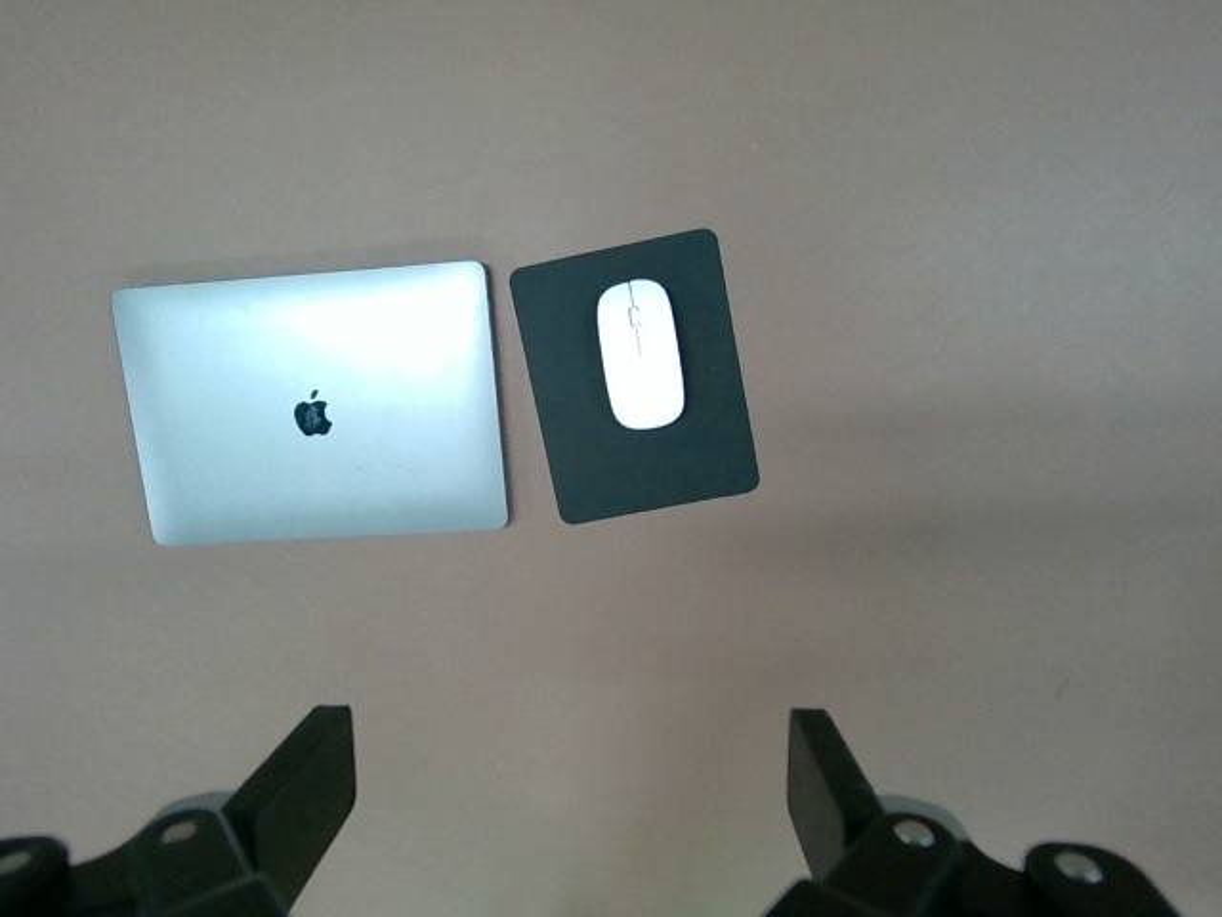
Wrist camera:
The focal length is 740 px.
* **max dimension of the mouse (m):** 0.112
* **the mouse grasp width (m):** 0.059
* **the laptop depth (from camera) (m):** 0.592
* **the mouse depth (m):** 0.560
* **3D distance between the laptop at pixel (x=306, y=404) and the mouse at pixel (x=642, y=352) (m):** 0.273
